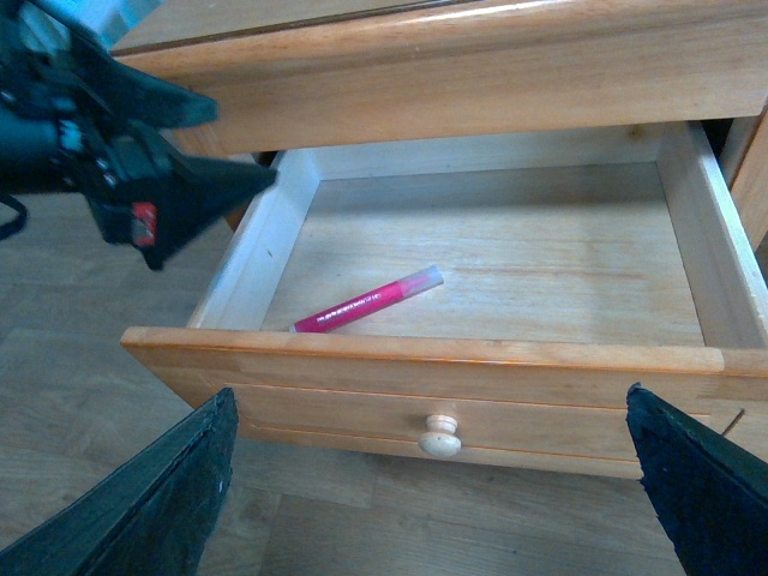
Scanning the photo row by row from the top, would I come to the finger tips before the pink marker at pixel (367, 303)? nope
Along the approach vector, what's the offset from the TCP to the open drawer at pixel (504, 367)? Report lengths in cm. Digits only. 10.4
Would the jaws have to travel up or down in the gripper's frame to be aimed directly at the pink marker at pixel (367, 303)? down
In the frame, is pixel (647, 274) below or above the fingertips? above
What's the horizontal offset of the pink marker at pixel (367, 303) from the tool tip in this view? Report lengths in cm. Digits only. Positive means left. 2.3
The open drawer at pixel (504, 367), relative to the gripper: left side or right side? right
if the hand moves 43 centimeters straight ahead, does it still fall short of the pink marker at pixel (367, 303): nope
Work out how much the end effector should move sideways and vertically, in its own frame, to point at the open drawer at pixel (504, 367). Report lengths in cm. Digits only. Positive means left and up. [-4.9, -7.4]
